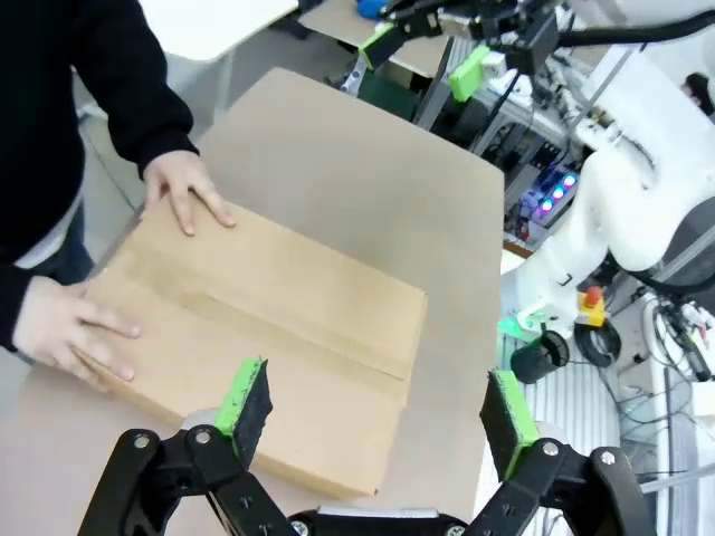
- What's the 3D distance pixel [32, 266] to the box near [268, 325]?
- 0.463m
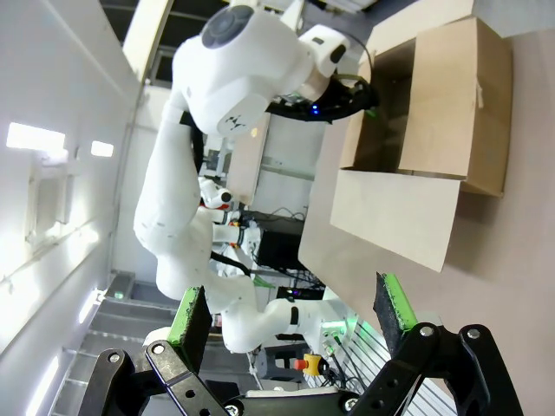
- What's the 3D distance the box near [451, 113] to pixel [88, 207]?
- 4.466m
